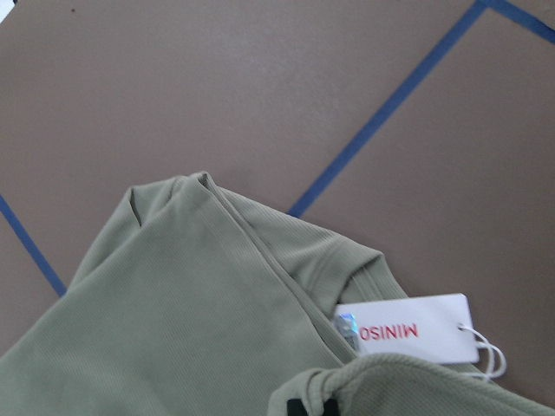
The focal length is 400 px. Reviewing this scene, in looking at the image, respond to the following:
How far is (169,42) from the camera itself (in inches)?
14.27

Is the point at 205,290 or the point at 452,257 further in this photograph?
the point at 205,290

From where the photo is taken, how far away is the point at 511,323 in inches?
9.51

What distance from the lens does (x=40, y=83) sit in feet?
1.330

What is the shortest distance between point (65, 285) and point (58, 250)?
32 mm

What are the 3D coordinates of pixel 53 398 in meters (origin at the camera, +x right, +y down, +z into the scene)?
(-0.184, 0.157, 0.327)

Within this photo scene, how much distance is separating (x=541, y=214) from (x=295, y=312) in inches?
6.62

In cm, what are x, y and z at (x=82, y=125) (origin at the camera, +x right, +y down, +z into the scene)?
(-18.4, -7.7, 37.7)

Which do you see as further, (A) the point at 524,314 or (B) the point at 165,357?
(B) the point at 165,357

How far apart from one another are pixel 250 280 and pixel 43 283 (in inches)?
7.81

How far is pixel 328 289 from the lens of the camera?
271 millimetres

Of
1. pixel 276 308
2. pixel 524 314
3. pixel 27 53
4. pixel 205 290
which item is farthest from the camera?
pixel 27 53

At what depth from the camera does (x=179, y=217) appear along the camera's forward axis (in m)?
0.321

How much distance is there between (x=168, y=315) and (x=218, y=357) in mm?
52

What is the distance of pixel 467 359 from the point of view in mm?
244

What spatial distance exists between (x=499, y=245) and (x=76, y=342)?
0.327 m

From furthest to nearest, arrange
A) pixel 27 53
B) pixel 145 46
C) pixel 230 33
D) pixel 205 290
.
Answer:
pixel 27 53
pixel 145 46
pixel 230 33
pixel 205 290

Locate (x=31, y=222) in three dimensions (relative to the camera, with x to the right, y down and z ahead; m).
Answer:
(-0.231, 0.015, 0.374)

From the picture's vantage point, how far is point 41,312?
1.149 ft

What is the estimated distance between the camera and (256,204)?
0.299 meters

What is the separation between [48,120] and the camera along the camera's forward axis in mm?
393

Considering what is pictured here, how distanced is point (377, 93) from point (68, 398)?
0.340m

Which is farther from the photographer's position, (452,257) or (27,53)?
(27,53)
